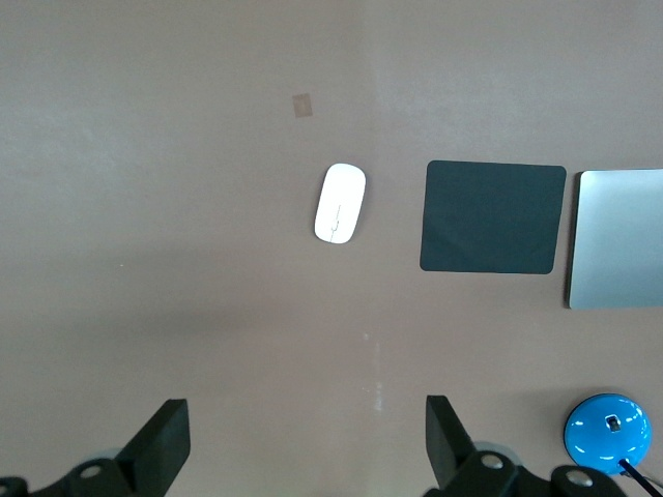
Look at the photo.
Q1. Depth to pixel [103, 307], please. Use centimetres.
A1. 59.2 cm

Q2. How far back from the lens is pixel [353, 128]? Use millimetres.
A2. 561 mm

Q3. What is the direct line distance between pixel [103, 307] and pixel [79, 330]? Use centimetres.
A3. 5.4 cm

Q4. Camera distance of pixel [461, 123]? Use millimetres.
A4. 565 mm

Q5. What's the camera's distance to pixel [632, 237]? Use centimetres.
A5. 60.1 cm

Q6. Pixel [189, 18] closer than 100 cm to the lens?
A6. yes

